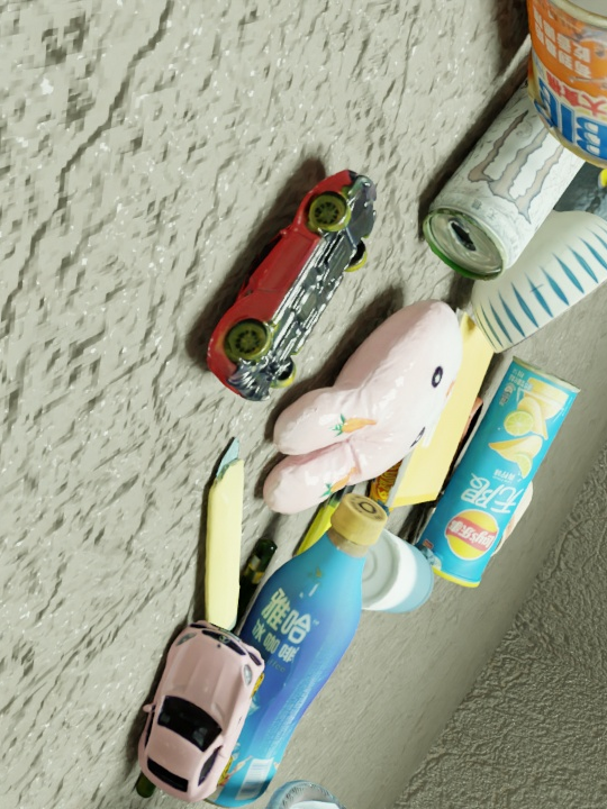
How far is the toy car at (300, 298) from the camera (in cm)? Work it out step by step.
Opposite edges: (364, 175), (231, 392)
Real size ≈ 10.6 cm
Size in the image = √((364 - 231)² + (392 - 175)²) = 255 px
Focal length ≈ 1030 px
Distance = focal length × real size / size in the image = 1030 × 10.6 / 255 = 42.8 cm
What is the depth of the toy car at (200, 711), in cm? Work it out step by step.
Opposite edges: (227, 630), (164, 791)
Real size ≈ 9.8 cm
Size in the image = √((227 - 164)² + (791 - 630)²) = 173 px
Distance = focal length × real size / size in the image = 1030 × 9.8 / 173 = 58.3 cm
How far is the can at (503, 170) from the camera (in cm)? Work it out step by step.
Opposite edges: (546, 128), (444, 263)
Real size ≈ 9.9 cm
Size in the image = √((546 - 444)² + (263 - 128)²) = 169 px
Distance = focal length × real size / size in the image = 1030 × 9.9 / 169 = 60.3 cm
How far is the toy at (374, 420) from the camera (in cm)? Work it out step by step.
Opposite edges: (264, 503), (460, 328)
Real size ≈ 15.3 cm
Size in the image = √((460 - 264)² + (503 - 328)²) = 263 px
Distance = focal length × real size / size in the image = 1030 × 15.3 / 263 = 59.9 cm
